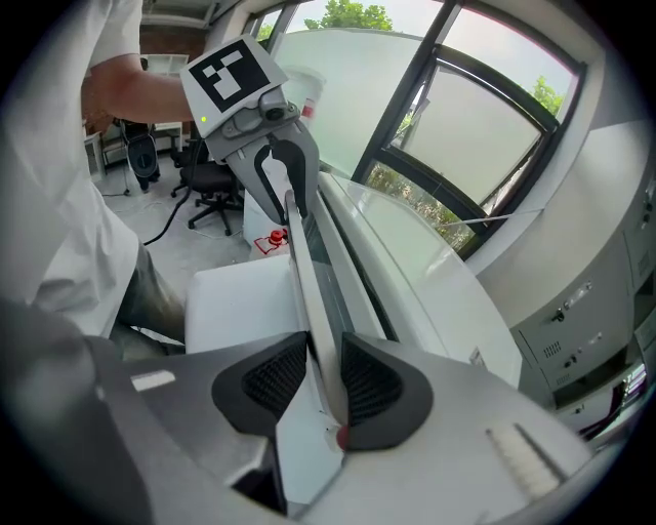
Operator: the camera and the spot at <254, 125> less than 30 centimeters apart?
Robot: Yes.
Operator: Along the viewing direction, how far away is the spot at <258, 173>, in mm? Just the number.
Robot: 148
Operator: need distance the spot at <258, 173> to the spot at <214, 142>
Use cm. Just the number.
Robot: 5.9
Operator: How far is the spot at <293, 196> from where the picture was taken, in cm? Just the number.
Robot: 20.0
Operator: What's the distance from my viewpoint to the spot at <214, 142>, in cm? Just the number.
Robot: 11.6
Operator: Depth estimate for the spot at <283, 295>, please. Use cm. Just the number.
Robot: 35.2
